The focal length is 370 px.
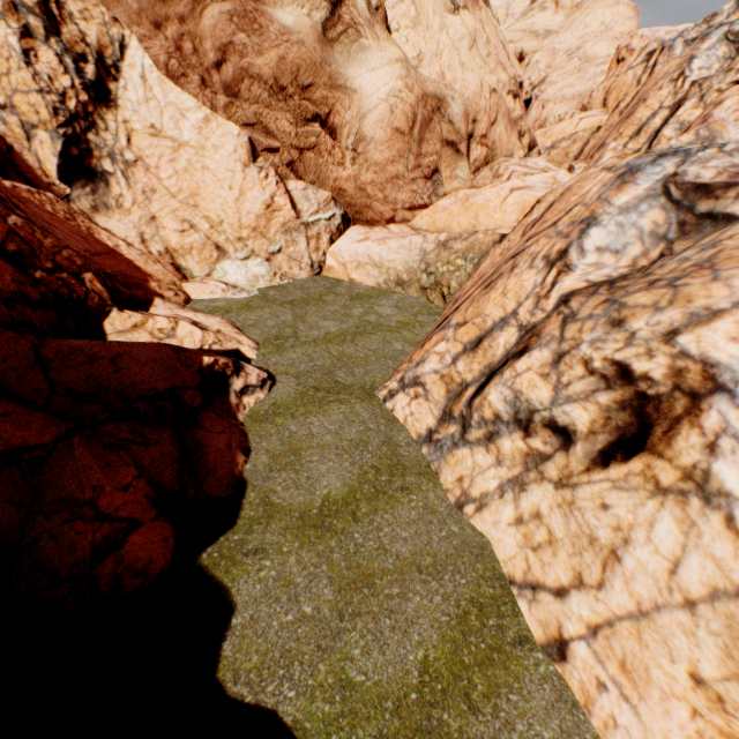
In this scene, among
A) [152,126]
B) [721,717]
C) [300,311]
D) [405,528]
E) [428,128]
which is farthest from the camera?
[428,128]

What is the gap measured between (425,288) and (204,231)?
377 inches

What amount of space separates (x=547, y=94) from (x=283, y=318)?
52.8 meters

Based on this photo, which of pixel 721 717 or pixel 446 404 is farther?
pixel 446 404

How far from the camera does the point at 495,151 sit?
23.0 m

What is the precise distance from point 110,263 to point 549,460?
44.9 ft

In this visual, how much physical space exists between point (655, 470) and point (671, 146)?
801cm

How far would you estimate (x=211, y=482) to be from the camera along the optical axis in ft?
22.8

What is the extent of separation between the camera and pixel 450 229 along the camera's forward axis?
1848cm

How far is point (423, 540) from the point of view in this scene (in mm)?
6676

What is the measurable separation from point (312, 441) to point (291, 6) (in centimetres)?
1769

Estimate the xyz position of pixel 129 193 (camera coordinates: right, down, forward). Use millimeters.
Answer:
(-9534, -7007, 14703)

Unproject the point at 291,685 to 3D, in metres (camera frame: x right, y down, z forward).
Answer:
(-0.99, 4.02, 4.70)

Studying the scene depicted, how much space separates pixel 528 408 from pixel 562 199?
7.50 metres

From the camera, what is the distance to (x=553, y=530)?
18.9 feet

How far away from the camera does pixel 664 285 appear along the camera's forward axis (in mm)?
5414

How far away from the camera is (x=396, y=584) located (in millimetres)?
5930

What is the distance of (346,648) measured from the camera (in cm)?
511

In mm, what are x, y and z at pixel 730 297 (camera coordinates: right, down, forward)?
(4536, -907, 4645)

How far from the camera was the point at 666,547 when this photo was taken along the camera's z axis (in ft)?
14.7

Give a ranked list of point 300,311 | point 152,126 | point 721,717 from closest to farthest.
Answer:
point 721,717 → point 300,311 → point 152,126

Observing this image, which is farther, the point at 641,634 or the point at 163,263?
the point at 163,263
